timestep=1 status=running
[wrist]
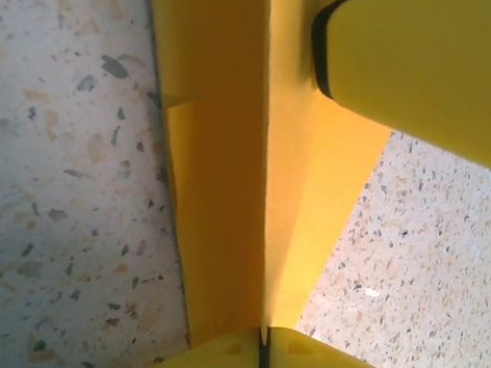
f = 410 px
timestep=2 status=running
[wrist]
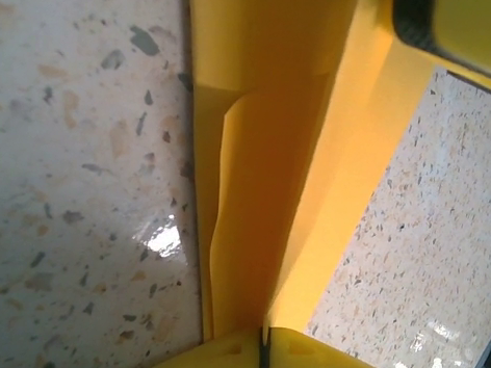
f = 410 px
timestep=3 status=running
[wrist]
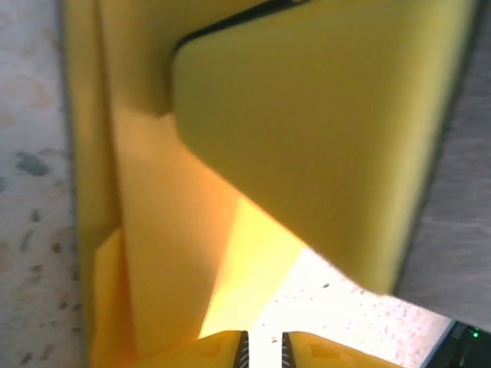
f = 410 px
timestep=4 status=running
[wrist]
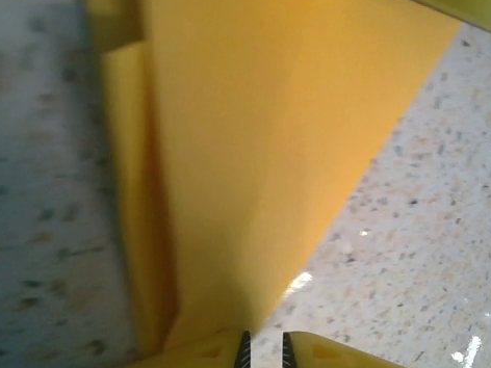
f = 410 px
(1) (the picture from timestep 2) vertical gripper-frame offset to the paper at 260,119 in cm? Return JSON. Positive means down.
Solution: {"down_cm": -5.3}
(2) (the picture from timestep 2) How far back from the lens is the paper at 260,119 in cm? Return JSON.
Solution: {"result_cm": 7.1}
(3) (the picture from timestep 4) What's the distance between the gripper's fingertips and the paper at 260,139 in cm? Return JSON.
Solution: {"result_cm": 4.9}
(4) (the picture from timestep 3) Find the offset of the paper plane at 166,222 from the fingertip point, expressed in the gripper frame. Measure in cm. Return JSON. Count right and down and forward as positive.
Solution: {"right_cm": -1.9, "down_cm": -3.3, "forward_cm": 0.0}
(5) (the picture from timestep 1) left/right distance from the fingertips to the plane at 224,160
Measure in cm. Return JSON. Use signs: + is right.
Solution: {"right_cm": -0.8}
